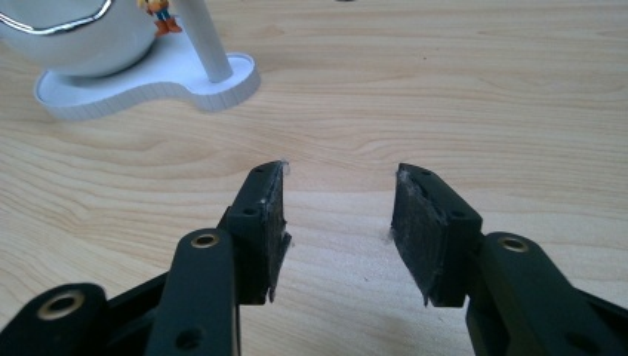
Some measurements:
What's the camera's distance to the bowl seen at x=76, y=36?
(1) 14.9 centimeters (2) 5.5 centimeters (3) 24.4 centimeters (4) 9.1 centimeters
(3) 24.4 centimeters

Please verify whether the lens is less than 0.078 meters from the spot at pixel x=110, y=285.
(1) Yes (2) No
(2) No

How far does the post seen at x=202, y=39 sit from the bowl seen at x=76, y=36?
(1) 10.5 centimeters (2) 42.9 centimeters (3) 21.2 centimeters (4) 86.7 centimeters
(1) 10.5 centimeters

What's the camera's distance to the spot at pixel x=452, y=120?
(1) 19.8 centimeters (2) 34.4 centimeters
(1) 19.8 centimeters

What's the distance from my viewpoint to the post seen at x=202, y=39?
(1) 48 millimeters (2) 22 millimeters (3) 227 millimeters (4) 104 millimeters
(3) 227 millimeters

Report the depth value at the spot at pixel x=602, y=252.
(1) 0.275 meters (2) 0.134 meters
(2) 0.134 meters

